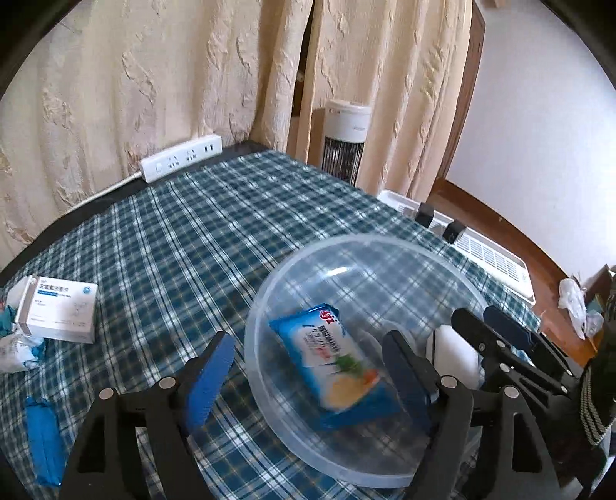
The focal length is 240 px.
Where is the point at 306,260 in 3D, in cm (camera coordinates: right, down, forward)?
(-0.3, -0.9, 21.3)

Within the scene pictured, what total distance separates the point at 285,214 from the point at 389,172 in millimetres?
774

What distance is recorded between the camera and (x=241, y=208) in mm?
309

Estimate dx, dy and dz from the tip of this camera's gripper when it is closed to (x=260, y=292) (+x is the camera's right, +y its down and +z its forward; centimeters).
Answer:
(-3.8, -1.8, 4.9)

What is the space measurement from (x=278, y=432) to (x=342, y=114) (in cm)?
59.5

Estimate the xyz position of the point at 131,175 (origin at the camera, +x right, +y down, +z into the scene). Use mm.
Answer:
(-360, -191, 350)

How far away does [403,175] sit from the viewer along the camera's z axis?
970 millimetres

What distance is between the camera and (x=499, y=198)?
1.715m

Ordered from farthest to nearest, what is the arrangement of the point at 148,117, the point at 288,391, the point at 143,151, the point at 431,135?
the point at 431,135 > the point at 143,151 > the point at 148,117 > the point at 288,391

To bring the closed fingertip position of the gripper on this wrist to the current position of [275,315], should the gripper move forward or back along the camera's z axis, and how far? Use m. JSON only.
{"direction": "forward", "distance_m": 0.052}

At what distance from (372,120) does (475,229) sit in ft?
5.811

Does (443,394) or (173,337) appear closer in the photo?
(443,394)

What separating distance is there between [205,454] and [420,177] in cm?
131.9

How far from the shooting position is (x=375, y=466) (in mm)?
122

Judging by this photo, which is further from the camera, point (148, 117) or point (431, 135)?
point (431, 135)

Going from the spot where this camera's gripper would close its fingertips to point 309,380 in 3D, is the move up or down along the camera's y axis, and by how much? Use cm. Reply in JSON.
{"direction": "down", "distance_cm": 3.8}

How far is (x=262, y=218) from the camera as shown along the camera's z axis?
293mm

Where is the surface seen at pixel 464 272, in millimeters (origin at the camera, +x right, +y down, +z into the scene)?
(200, 3, 262)

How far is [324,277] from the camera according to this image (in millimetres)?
235

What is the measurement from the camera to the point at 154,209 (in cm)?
29.9

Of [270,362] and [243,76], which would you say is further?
[243,76]

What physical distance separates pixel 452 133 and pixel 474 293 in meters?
2.254

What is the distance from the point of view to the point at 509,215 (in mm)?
1709

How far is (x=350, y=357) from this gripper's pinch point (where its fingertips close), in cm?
4.9

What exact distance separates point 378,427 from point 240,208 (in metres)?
0.298

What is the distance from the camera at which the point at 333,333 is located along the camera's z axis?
17.2 cm

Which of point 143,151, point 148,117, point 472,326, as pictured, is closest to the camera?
point 472,326
